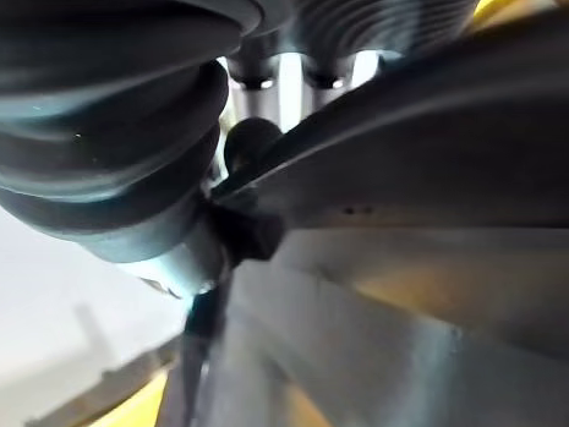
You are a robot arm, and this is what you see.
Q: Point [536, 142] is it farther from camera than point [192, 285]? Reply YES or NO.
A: NO
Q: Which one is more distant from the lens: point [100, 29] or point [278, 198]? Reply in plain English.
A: Point [278, 198], it's more distant.
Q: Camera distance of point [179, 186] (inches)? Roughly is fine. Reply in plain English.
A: It's roughly 3 inches from the lens.
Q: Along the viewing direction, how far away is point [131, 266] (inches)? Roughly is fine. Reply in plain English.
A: It's 3 inches away.
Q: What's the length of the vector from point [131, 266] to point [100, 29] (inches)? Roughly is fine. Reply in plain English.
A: I'd say 2 inches.
